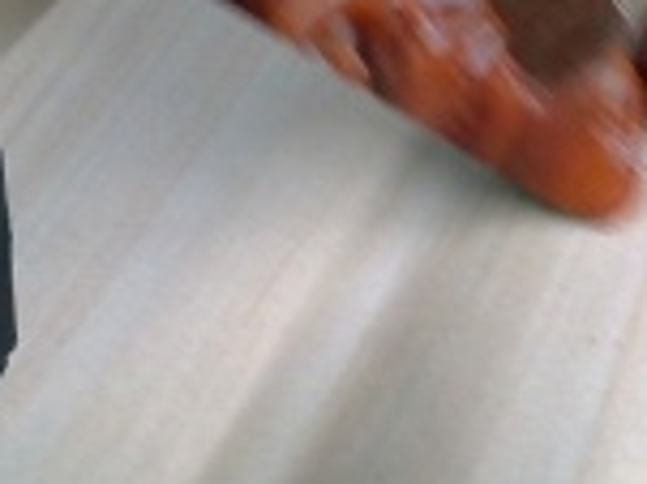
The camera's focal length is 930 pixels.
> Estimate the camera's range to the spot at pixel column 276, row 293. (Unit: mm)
Close to 164 mm.
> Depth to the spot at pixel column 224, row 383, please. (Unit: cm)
I'd say 15.6 cm.
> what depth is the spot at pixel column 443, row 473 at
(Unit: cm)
That's 15.2 cm.
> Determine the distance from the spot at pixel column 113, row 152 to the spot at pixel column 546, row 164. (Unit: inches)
My estimate is 3.1 in.
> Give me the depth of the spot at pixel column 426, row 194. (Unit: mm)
The camera is 175 mm from the spot at pixel column 426, row 194.
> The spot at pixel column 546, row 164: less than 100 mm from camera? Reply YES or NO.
NO.
